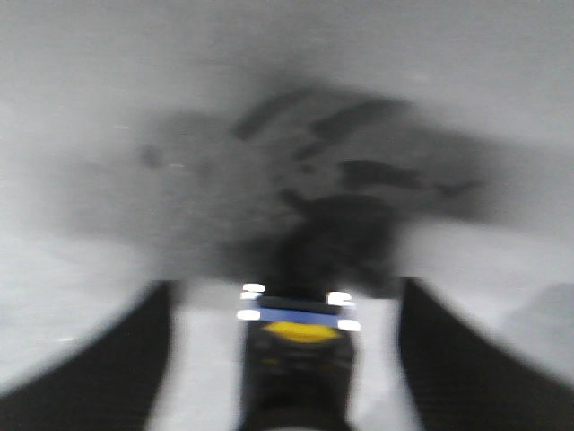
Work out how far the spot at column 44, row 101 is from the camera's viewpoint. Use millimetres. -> Approximately 123 mm.
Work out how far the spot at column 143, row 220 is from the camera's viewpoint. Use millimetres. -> Approximately 130 mm.
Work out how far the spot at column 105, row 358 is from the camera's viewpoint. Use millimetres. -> Approximately 79 mm.
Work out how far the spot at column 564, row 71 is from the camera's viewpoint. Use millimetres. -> Approximately 120 mm.
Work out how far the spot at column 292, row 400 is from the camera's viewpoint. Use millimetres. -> Approximately 101 mm.
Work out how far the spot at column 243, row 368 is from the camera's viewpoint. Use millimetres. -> Approximately 112 mm.
